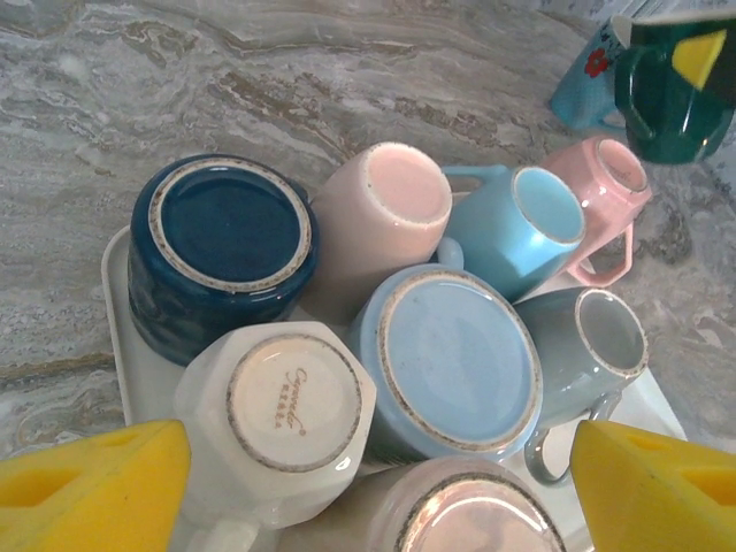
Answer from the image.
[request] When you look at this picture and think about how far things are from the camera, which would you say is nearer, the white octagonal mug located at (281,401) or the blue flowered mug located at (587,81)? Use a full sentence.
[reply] In the comparison between the white octagonal mug located at (281,401) and the blue flowered mug located at (587,81), the closer to the camera is the white octagonal mug.
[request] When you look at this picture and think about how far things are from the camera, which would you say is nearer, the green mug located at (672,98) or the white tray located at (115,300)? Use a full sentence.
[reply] In the comparison between the green mug located at (672,98) and the white tray located at (115,300), the closer to the camera is the white tray.
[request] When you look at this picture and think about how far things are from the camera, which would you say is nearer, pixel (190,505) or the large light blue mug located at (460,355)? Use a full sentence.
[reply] In the comparison between pixel (190,505) and the large light blue mug located at (460,355), the closer to the camera is pixel (190,505).
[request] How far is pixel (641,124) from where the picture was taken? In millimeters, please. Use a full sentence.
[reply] Pixel (641,124) has a depth from the camera of 373mm.
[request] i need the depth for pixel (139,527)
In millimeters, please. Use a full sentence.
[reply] Pixel (139,527) is at a depth of 76mm.
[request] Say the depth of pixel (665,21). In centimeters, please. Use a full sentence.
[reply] The range from the camera to pixel (665,21) is 33.8cm.
